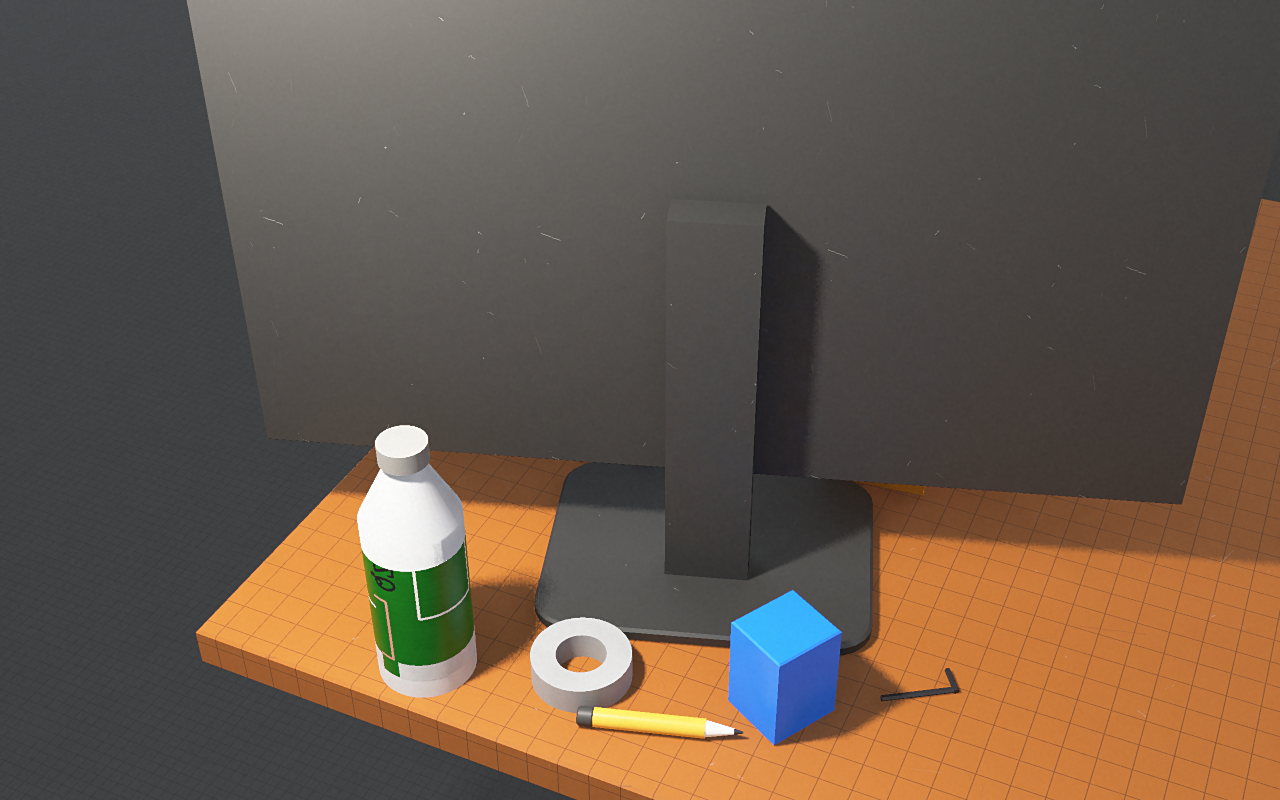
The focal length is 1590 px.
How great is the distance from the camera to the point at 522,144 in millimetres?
906

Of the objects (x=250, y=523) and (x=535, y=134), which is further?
(x=250, y=523)

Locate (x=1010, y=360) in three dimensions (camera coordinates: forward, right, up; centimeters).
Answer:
(95.3, 22.3, 2.4)

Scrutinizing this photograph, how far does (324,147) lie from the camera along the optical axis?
923mm

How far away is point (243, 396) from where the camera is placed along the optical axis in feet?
7.956

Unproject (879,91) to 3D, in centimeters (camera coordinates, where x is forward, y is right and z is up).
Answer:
(86.0, 13.0, 16.7)

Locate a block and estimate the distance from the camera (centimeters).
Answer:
[783, 666], 91.0 centimeters

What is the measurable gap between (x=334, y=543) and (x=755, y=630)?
327 mm

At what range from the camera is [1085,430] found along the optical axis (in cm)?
97.7

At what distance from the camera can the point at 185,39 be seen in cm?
349.0

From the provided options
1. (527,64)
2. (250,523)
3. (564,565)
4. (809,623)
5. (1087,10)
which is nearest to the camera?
(1087,10)

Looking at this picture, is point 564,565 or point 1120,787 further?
point 564,565

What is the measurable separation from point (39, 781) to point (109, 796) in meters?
0.089

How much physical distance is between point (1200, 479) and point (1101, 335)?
0.878 feet

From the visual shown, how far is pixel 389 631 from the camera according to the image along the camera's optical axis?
0.953 meters

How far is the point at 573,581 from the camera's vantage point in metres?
1.049

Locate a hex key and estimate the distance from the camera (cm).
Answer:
(925, 692), 97.7 cm

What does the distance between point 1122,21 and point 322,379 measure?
0.531 meters

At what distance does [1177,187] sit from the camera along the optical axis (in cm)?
87.3
